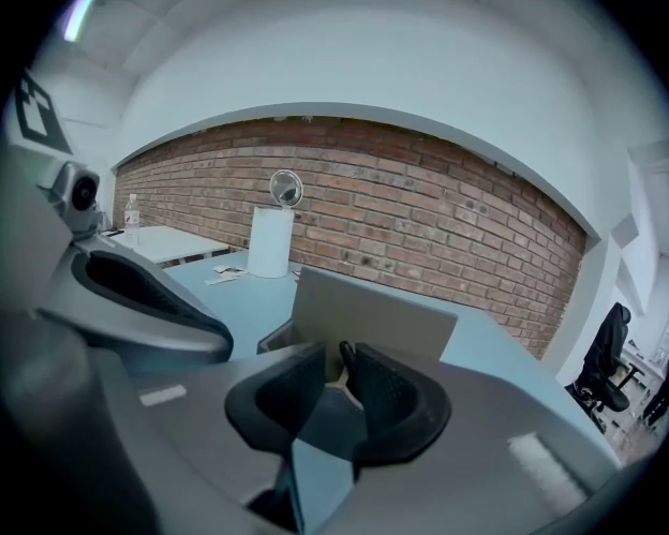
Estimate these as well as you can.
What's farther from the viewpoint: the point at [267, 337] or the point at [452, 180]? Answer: The point at [452, 180]
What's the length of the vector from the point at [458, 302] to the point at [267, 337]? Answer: 79.3 centimeters
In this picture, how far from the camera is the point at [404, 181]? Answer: 56.6 centimeters
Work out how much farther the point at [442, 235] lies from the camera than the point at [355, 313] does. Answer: 43.5 centimeters
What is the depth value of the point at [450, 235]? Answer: 57.2 centimeters
